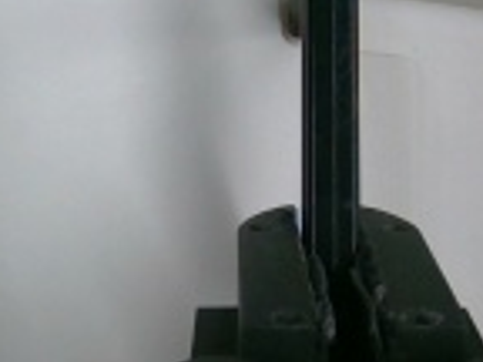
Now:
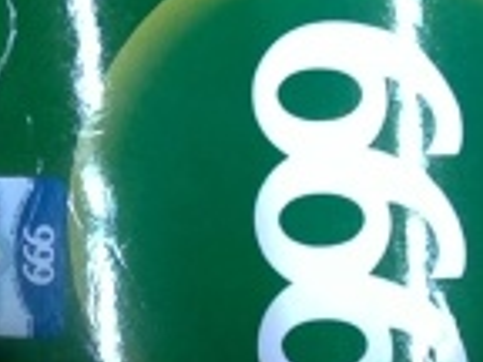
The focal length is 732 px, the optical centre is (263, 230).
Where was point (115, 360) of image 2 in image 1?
out of view
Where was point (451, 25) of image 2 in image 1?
out of view
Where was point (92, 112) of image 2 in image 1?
out of view
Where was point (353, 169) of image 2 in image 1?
out of view
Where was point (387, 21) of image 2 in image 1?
out of view
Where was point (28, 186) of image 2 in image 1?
out of view
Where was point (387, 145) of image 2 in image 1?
out of view
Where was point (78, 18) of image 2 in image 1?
out of view
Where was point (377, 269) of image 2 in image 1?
out of view
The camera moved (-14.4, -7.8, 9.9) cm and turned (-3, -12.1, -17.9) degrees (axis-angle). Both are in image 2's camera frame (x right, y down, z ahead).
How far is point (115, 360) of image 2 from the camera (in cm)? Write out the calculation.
Match in image 1: out of view, so can't triangulate
Depth ≈ 7.5 cm
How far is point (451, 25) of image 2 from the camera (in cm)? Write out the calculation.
Match in image 1: out of view, so can't triangulate
Depth ≈ 7.4 cm
